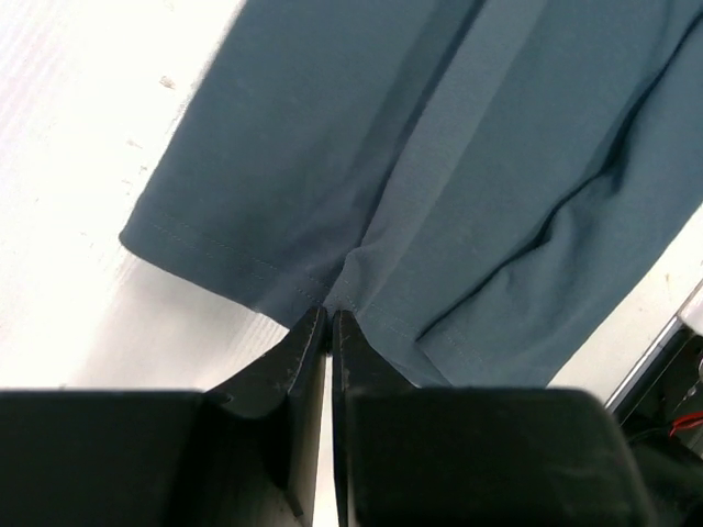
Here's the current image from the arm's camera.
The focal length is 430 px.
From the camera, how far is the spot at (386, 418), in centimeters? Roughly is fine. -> Around 3 centimeters.
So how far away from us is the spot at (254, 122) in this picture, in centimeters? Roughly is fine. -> Around 19 centimeters.
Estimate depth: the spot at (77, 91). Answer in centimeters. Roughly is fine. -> Around 17 centimeters.
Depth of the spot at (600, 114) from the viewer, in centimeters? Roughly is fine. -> Around 23 centimeters.
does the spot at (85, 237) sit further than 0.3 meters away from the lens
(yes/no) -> No.
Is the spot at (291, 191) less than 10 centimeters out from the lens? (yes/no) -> No.
